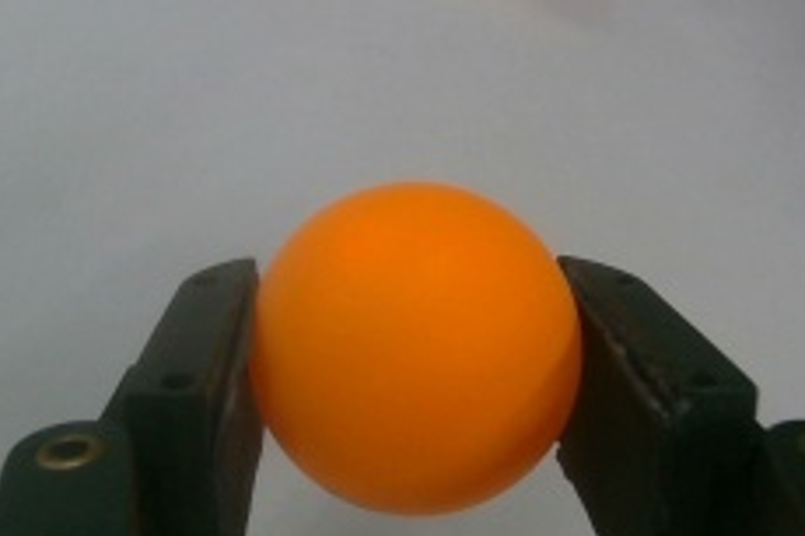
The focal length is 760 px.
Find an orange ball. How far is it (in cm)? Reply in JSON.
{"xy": [418, 317], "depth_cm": 6.9}
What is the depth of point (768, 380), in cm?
20.0
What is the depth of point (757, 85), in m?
0.27
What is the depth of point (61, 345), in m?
0.17
